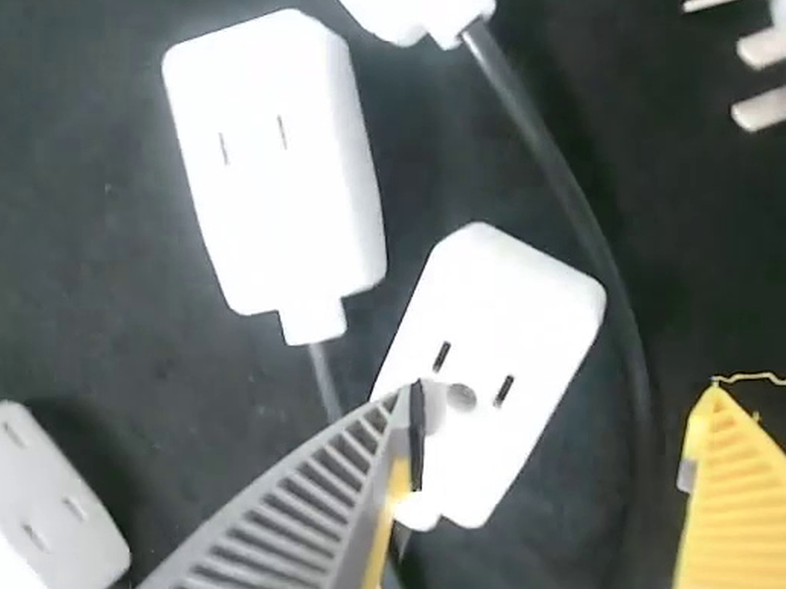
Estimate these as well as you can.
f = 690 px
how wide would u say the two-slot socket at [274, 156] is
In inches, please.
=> 1.4 inches
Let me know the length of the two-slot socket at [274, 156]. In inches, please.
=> 2.5 inches
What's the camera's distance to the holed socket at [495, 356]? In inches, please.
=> 5.0 inches
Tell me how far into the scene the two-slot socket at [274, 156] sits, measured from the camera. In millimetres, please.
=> 131 millimetres
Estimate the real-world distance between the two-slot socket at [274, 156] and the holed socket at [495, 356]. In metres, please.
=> 0.057 metres
